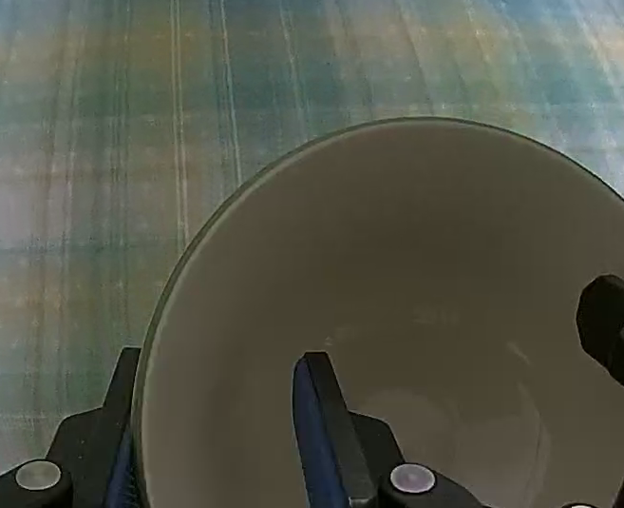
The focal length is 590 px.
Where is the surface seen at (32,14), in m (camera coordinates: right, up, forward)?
(-0.144, 0.126, 0.263)

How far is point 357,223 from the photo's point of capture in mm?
129

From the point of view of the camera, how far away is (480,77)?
28.2cm

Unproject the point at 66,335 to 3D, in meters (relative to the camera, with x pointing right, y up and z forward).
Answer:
(-0.092, -0.032, 0.206)

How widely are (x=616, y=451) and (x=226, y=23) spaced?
0.823 ft

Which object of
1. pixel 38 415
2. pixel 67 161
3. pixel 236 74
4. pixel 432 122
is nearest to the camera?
pixel 432 122

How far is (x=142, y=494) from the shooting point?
8.4cm

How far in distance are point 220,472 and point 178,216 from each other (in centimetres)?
14.4

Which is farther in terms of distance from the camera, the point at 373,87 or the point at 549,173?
the point at 373,87

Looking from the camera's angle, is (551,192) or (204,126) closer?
(551,192)

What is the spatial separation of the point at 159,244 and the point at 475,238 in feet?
0.437

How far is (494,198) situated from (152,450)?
0.092m

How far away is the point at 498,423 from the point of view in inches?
5.98

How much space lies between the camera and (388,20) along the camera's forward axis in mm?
289

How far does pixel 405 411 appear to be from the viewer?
15.3 cm

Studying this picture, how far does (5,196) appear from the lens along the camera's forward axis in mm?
223

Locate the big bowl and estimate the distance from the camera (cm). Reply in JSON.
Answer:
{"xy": [414, 273], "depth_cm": 13.9}

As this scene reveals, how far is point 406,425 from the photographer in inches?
6.05
